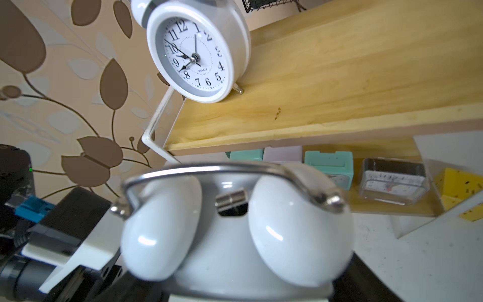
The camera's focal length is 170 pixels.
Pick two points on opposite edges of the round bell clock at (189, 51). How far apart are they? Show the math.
Physical span: about 9.1 cm
Endpoints: (149, 51), (250, 51)
Span in pixels = 250 - 149 = 101 px
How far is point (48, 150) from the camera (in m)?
0.457
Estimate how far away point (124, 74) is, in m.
0.595
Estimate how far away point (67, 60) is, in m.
0.477
